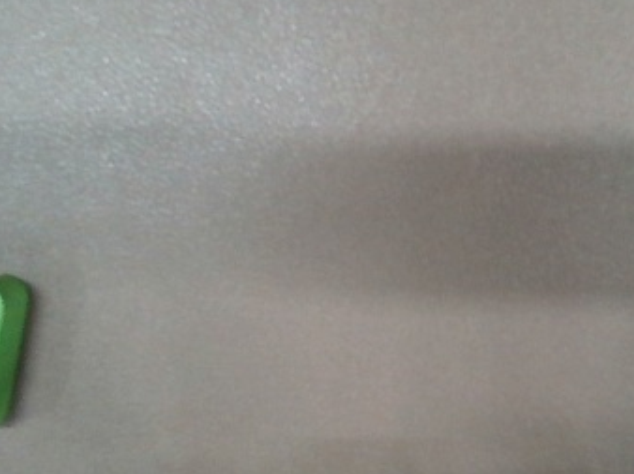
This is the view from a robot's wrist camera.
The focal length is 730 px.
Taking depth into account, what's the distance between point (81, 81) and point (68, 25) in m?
0.010 metres
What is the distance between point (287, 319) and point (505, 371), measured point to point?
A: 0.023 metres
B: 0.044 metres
B
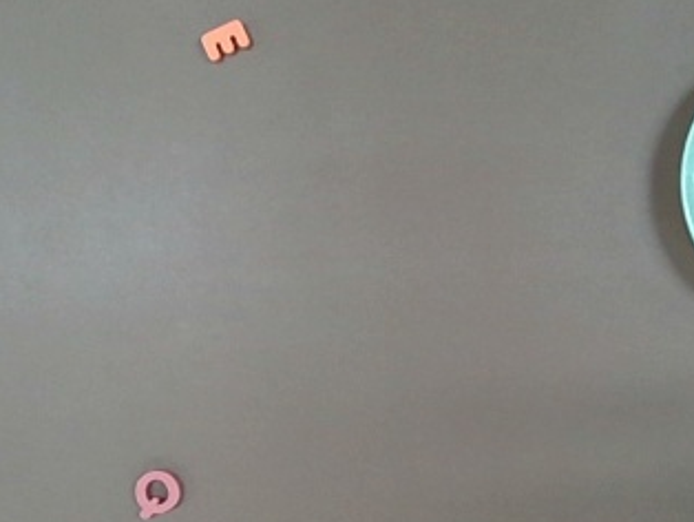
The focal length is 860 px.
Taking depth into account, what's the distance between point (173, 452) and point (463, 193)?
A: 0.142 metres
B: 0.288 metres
B
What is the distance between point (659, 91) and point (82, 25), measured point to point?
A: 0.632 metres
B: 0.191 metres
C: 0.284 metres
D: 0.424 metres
D
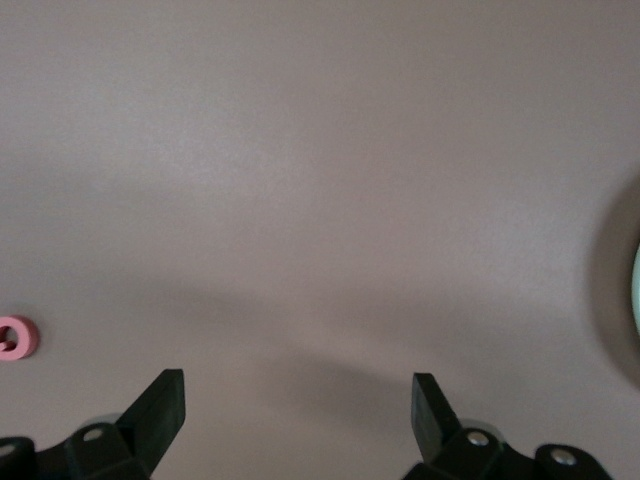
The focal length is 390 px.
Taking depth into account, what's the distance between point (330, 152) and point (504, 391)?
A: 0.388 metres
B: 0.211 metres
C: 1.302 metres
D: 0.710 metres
B
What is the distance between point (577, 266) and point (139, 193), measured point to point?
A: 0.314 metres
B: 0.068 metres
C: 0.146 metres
A
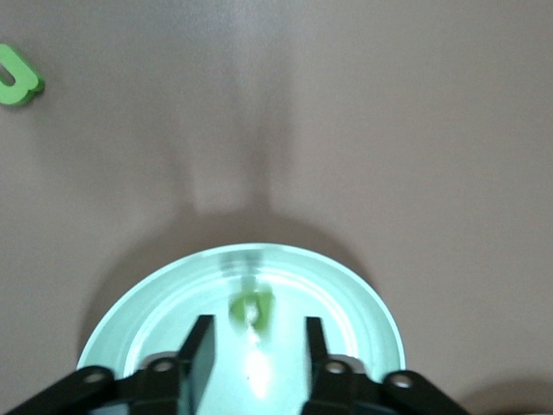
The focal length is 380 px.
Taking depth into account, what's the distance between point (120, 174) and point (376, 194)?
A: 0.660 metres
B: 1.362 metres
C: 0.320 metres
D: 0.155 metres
D
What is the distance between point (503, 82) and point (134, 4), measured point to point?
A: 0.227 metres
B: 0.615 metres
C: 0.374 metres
A
